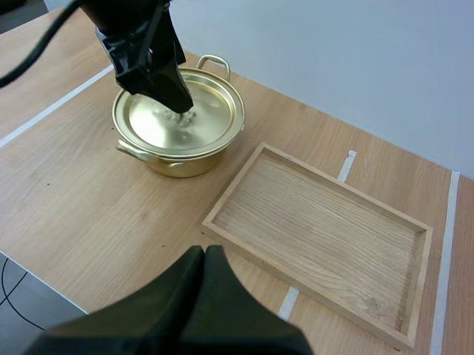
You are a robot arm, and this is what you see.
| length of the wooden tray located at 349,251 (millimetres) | 259 |
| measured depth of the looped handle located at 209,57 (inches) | 17 |
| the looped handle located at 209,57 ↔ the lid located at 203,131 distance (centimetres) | 13 |
